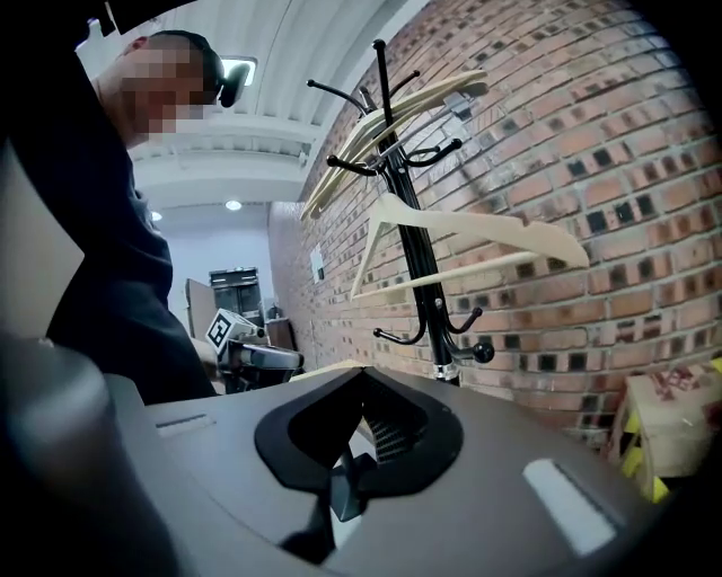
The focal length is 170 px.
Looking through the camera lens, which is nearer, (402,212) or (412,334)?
(402,212)

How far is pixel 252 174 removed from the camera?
1333 millimetres

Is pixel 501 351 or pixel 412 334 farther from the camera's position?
pixel 412 334

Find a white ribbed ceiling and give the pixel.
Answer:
(283, 46)

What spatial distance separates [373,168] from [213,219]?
228.72 inches

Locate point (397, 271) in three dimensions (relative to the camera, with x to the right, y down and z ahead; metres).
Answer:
(0.139, -0.068, 0.687)

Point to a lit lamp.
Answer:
(238,71)

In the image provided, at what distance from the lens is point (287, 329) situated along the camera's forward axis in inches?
113.75

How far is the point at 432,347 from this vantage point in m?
0.26

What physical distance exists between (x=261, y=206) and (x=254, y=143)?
13.267 ft

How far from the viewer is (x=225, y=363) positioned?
22.7cm

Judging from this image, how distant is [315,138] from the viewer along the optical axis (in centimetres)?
126.4

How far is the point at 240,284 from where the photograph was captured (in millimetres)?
4256

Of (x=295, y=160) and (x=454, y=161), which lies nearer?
(x=454, y=161)

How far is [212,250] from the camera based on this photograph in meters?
3.68

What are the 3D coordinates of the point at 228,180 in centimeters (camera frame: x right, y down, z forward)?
(-131.7, -104.2, 123.3)

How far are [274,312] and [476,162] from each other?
4.36 m

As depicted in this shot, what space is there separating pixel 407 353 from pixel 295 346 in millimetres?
2804

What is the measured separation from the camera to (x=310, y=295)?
1754 mm
